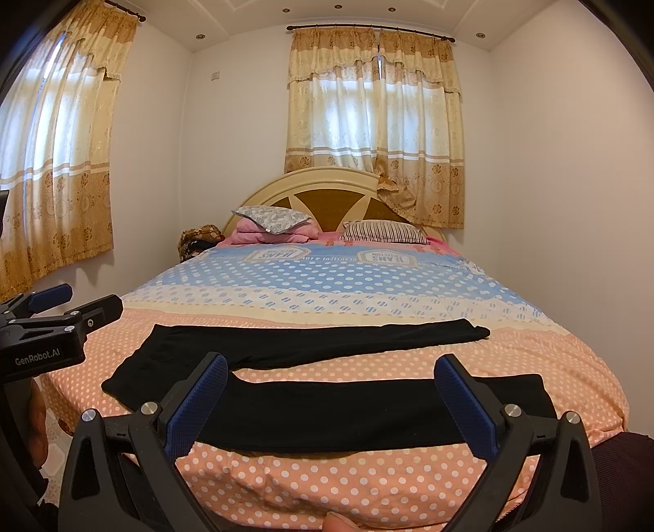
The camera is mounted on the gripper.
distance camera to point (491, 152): 1.66 meters.
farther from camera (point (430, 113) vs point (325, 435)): Point (430, 113).
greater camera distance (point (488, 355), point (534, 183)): Point (534, 183).
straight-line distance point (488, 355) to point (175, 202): 2.47 meters.
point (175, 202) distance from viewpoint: 1.93 meters.
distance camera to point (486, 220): 1.86 meters.
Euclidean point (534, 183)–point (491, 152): 0.57 meters.
